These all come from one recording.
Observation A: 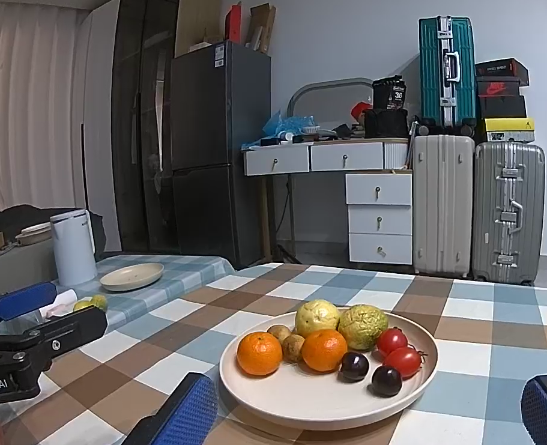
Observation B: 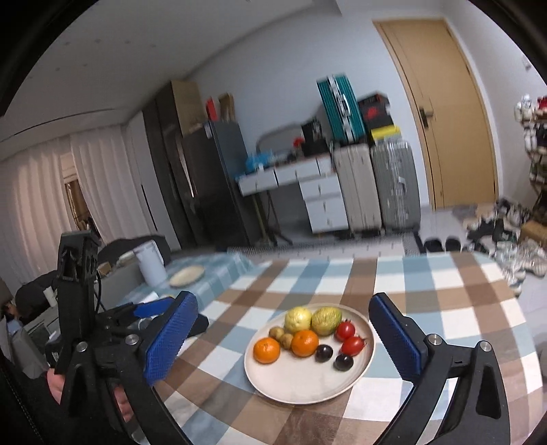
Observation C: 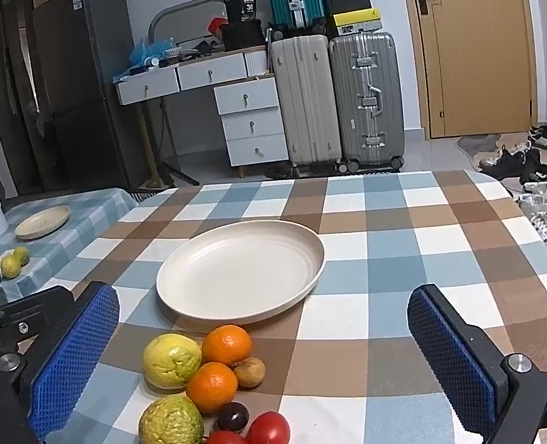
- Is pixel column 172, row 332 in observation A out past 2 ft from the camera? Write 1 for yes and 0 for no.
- 0
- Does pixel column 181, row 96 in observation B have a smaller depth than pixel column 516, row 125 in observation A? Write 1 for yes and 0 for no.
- 0
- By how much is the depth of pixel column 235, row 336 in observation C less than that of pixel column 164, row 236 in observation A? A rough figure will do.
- 8 ft.
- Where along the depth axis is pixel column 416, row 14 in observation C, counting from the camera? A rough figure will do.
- 6 ft.
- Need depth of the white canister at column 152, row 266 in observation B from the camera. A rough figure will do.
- 3 ft.
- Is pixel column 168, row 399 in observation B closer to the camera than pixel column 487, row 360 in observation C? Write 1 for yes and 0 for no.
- 0
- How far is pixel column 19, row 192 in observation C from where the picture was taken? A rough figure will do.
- 8 ft.
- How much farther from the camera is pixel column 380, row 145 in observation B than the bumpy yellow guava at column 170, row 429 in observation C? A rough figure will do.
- 4 ft.
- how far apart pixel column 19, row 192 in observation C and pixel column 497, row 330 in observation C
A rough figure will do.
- 11 ft.
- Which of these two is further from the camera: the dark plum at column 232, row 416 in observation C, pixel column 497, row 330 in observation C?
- Pixel column 497, row 330 in observation C.
